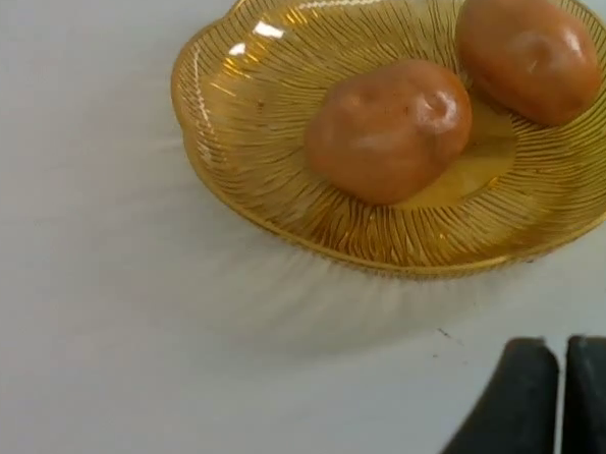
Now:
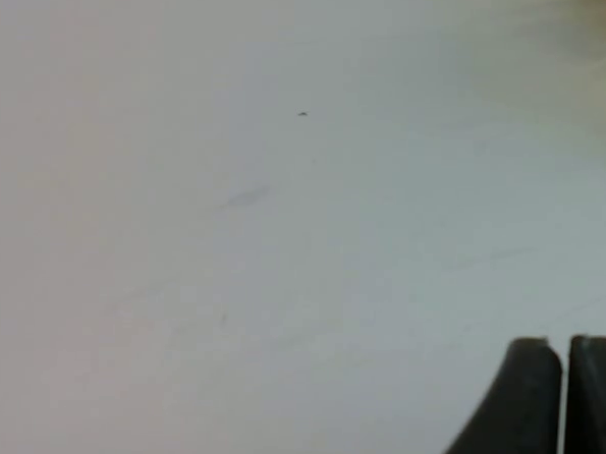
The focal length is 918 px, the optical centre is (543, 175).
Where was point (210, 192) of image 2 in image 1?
out of view
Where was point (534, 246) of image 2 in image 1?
out of view
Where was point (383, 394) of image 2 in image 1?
out of view
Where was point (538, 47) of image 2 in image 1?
[161, 239]
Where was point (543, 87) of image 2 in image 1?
[164, 285]
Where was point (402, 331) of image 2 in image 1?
out of view
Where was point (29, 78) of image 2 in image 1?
out of view
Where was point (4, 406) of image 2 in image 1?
out of view
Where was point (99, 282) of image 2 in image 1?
out of view
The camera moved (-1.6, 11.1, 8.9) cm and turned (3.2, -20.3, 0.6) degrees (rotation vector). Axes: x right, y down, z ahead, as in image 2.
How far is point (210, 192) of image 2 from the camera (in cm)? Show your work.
Match in image 1: out of view, so can't triangulate
Estimated depth: about 33.9 cm
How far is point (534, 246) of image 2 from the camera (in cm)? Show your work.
Match in image 1: out of view, so can't triangulate
Estimated depth: about 30.0 cm
